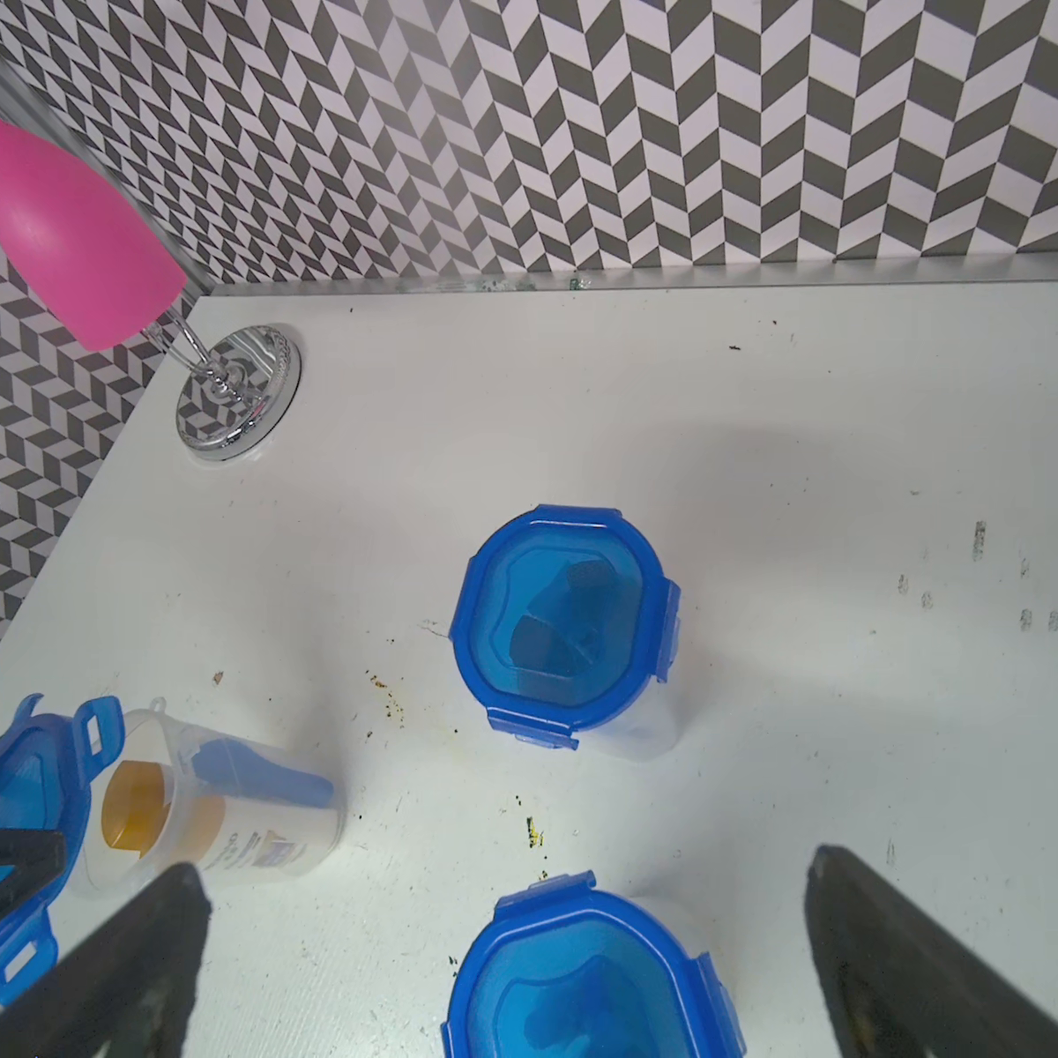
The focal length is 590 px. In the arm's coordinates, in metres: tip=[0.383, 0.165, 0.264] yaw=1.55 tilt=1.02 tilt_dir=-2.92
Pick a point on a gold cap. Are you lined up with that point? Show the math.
Gold cap: at (137, 810)
Going straight down, the gripper lands at: (603, 900)
Error right in the image: about -0.247 m
Error up in the image: about 0.038 m
Image right, in the arm's axes = (cos(yaw), sin(yaw)) = (cos(1.55), sin(1.55)) = (0.021, 1.000)
Image up, in the arm's axes = (-sin(yaw), cos(yaw)) = (-1.000, 0.021)
Move = error right * image right + error up * image up = -0.247 * (0.021, 1.000) + 0.038 * (-1.000, 0.021) = (-0.043, -0.246) m
Goal = tip + move = (0.383, 0.165) + (-0.043, -0.246) = (0.340, -0.081) m
Distance to move = sqrt((-0.043)^2 + (-0.246)^2) = 0.250 m
Lined up (within 0.02 m)? 0.250 >= 0.02, so no
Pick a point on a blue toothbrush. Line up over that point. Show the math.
Blue toothbrush: at (256, 778)
Going straight down, the gripper lands at: (603, 900)
Error right in the image: about -0.194 m
Error up in the image: about 0.054 m
Image right, in the arm's axes = (cos(yaw), sin(yaw)) = (cos(1.55), sin(1.55)) = (0.021, 1.000)
Image up, in the arm's axes = (-sin(yaw), cos(yaw)) = (-1.000, 0.021)
Move = error right * image right + error up * image up = -0.194 * (0.021, 1.000) + 0.054 * (-1.000, 0.021) = (-0.058, -0.193) m
Goal = tip + move = (0.383, 0.165) + (-0.058, -0.193) = (0.325, -0.028) m
Distance to move = sqrt((-0.058)^2 + (-0.193)^2) = 0.202 m
Already lined up (within 0.02 m)? 0.202 >= 0.02, so no
